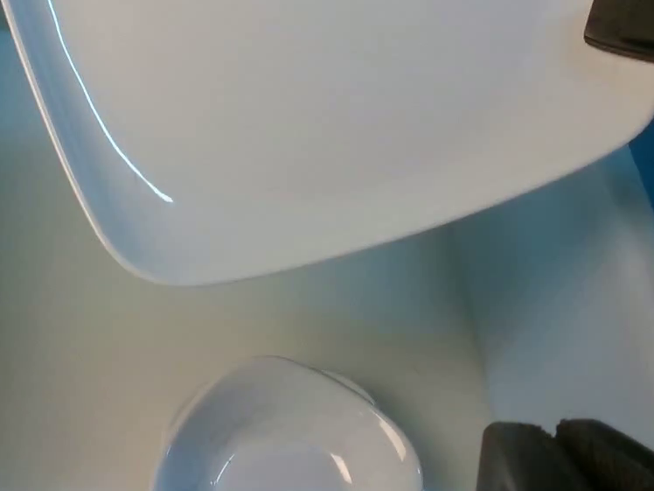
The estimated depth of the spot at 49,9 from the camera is 0.28 m.
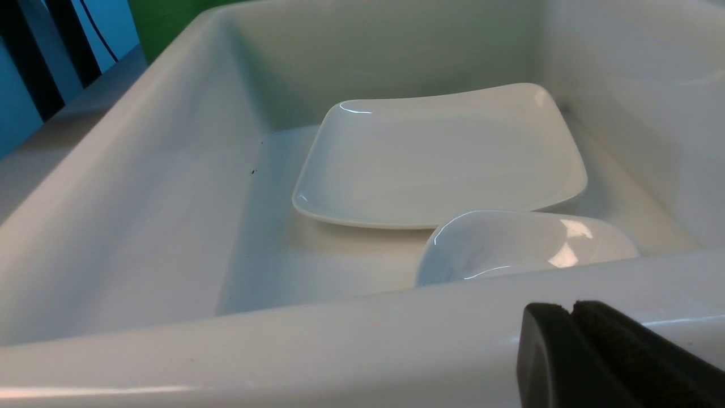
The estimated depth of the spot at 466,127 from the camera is 0.53 m.
